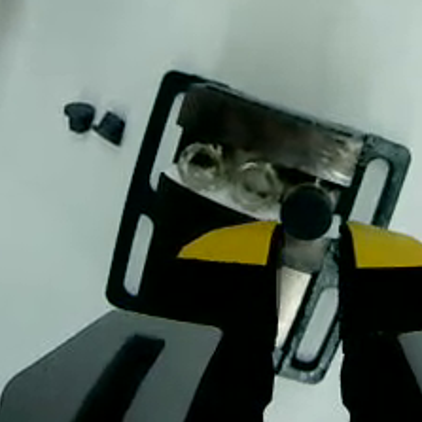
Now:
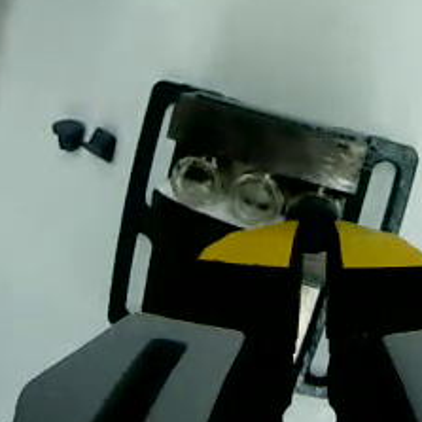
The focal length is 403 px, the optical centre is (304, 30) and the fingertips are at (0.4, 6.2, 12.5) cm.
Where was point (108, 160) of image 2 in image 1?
[116, 143]
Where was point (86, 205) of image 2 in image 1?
[91, 185]
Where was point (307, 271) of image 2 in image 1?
[300, 258]
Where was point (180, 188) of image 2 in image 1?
[186, 172]
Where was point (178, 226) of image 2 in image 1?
[182, 209]
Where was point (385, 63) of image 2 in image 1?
[384, 64]
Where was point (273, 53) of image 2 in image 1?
[279, 49]
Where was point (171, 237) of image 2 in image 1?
[173, 220]
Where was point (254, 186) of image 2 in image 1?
[256, 174]
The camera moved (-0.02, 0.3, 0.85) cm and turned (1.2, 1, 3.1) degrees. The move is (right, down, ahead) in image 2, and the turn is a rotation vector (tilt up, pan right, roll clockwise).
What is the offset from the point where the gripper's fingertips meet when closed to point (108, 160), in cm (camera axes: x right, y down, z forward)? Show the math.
Match in image 1: (116, 143)
Lens distortion: too large to triangulate
Estimated depth ≈ 18.7 cm
Right of the camera ≈ -10.3 cm
Down from the camera ≈ 6.9 cm
From the fingertips = (right, down, depth) − fingertips = (-10.3, 6.9, 18.7) − (0.4, 6.2, 12.5) = (-10.7, 0.7, 6.2) cm
Between the fingers? no
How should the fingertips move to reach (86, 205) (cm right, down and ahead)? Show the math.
Match in image 1: (91, 185)
Lens distortion: too large to triangulate
Estimated depth ≈ 18.7 cm
Right of the camera ≈ -12.3 cm
Down from the camera ≈ 9.8 cm
From the fingertips = (right, down, depth) − fingertips = (-12.3, 9.8, 18.7) − (0.4, 6.2, 12.5) = (-12.7, 3.6, 6.2) cm
Between the fingers? no
